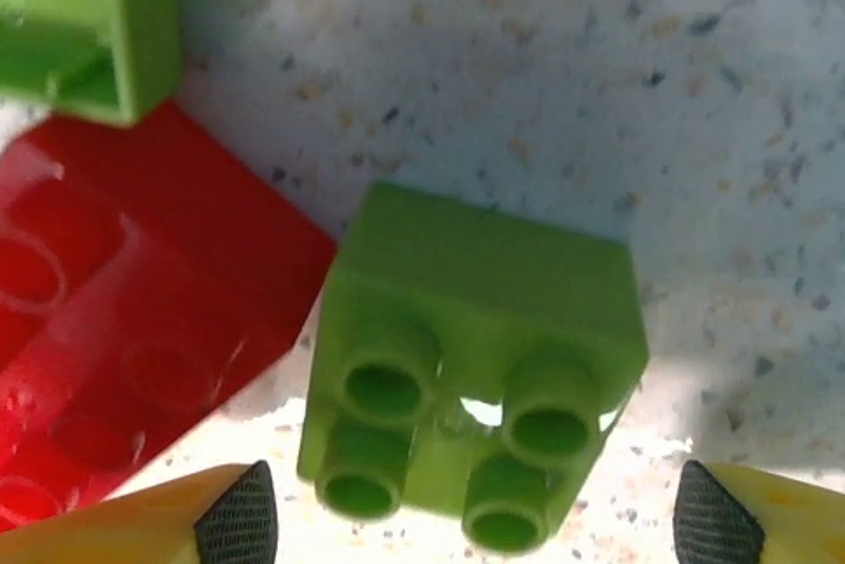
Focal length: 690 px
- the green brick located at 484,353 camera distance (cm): 6.6
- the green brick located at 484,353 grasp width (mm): 31
